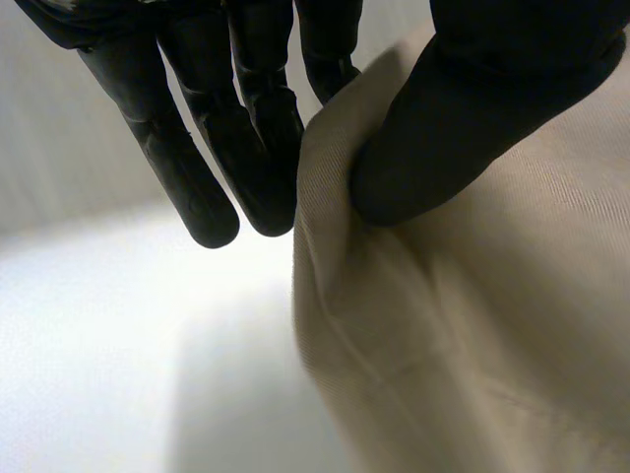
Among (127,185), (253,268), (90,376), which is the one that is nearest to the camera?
(90,376)

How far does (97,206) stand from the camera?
612 mm

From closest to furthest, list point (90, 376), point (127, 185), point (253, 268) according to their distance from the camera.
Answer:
1. point (90, 376)
2. point (253, 268)
3. point (127, 185)

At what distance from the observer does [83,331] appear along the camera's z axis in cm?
38.0

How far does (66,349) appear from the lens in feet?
1.185

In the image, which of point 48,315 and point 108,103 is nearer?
point 48,315

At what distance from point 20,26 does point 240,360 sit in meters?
0.534

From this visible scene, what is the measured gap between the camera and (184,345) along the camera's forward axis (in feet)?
1.171

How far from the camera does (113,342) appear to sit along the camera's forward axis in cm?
36.5

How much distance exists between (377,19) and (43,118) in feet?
1.711

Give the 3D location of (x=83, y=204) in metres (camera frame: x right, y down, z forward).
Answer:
(-0.367, -0.056, 0.605)

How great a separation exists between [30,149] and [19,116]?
0.150 ft

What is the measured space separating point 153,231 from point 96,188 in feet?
0.378

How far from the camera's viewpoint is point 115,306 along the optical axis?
41.0 cm

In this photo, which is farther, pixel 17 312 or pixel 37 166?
pixel 37 166

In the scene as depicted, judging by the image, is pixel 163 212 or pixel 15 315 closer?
pixel 15 315

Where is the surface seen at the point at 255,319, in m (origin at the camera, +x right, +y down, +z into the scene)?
(-0.059, 0.078, 0.376)

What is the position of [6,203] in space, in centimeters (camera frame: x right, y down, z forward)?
(-47.0, -5.5, 58.1)

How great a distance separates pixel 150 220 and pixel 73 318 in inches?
10.33

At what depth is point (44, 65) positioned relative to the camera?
529mm

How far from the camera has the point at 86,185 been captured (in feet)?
1.959

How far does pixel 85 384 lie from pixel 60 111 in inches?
16.47

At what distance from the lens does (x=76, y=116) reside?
0.560 m
